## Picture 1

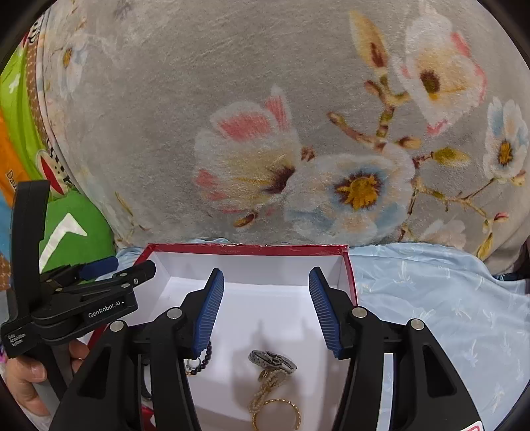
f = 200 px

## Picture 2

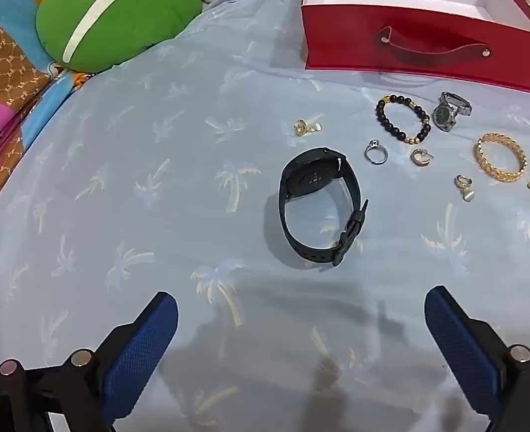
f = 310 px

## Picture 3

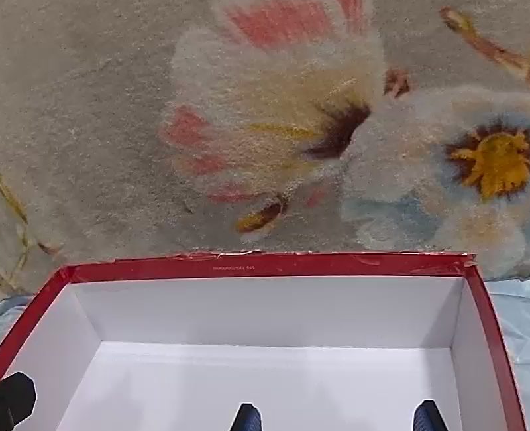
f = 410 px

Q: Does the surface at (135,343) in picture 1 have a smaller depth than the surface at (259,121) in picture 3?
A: yes
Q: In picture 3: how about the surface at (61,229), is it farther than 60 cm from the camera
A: no
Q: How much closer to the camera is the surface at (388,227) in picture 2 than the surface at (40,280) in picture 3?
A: 25.5 cm
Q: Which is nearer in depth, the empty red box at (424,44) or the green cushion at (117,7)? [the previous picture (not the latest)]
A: the empty red box
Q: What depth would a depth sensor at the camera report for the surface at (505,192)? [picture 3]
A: 28.4 cm
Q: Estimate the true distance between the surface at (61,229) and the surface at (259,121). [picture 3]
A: 25.3 cm
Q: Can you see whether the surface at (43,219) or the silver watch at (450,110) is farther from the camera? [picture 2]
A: the surface at (43,219)
